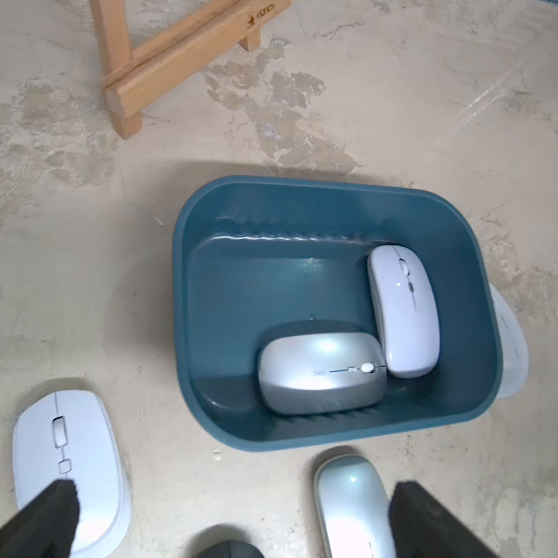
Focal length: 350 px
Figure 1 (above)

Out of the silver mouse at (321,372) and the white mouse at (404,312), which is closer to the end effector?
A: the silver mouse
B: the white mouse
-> A
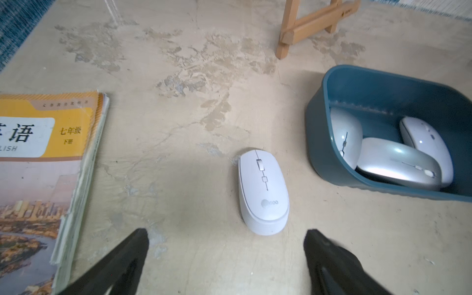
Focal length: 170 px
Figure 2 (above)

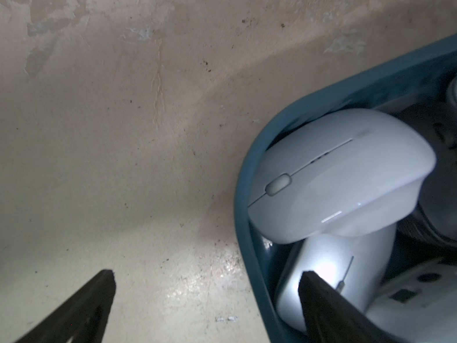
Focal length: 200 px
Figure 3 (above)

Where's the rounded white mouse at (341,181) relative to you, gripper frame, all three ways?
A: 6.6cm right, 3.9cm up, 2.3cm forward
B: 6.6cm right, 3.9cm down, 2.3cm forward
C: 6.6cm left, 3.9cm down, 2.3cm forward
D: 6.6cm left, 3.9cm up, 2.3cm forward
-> A
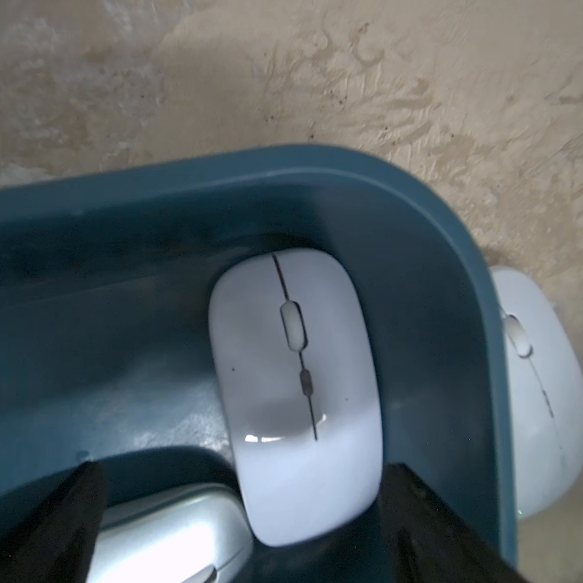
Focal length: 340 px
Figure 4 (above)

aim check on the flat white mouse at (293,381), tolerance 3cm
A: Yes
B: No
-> A
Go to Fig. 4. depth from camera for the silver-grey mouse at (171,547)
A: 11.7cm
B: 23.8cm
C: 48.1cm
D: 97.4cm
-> A
